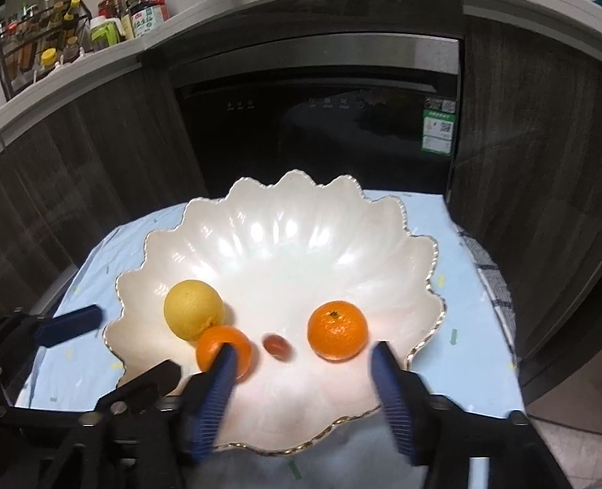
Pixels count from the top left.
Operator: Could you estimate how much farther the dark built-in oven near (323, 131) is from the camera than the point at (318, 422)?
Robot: 0.308 metres
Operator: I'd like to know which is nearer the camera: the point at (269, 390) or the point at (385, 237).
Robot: the point at (269, 390)
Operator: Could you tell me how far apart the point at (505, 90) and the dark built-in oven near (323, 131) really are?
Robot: 0.300 metres
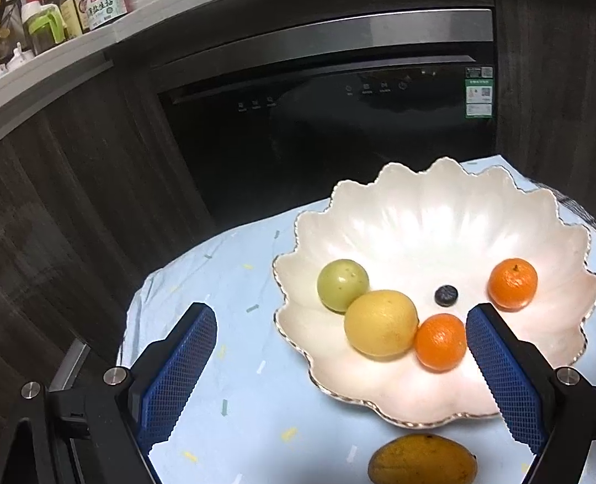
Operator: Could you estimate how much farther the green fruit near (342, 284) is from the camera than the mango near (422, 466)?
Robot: 0.114 metres
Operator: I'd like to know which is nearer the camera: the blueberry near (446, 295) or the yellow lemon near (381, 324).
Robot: the yellow lemon
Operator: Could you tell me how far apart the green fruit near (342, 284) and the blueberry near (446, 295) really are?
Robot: 0.096 metres
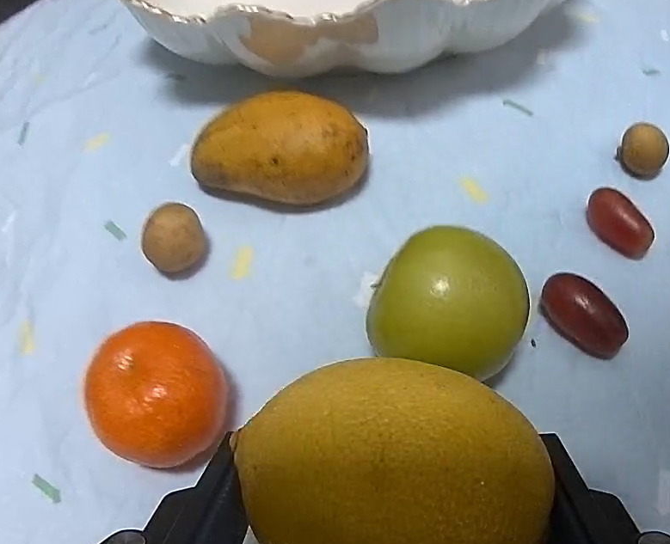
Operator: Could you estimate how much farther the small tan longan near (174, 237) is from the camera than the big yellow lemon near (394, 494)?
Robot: 0.112 metres
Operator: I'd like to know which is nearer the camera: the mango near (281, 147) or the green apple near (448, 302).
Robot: the green apple
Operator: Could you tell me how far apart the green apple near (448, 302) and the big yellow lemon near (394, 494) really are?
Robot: 0.068 metres
